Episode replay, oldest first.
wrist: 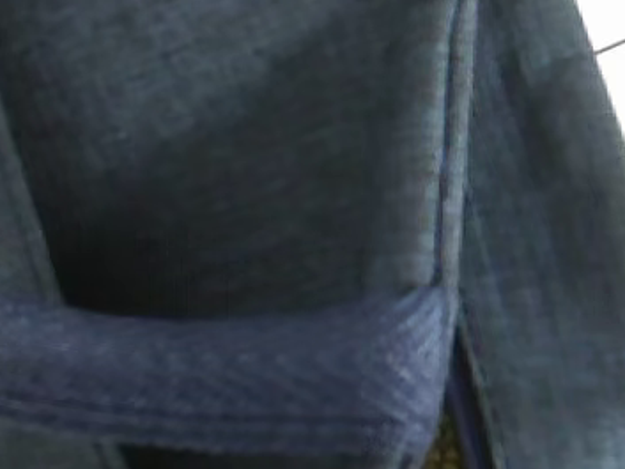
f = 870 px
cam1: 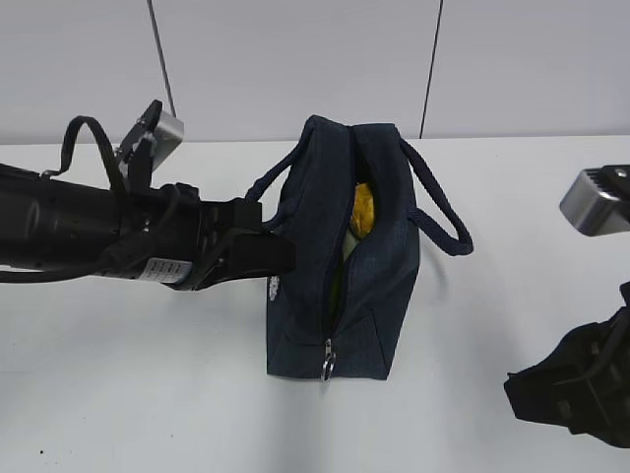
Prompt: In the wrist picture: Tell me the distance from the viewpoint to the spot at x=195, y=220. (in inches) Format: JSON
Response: {"answer_in": 5.0}

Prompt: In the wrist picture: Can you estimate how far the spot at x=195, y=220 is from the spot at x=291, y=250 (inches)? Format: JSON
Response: {"answer_in": 0.6}

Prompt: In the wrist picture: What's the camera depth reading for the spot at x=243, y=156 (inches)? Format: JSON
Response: {"answer_in": 4.9}

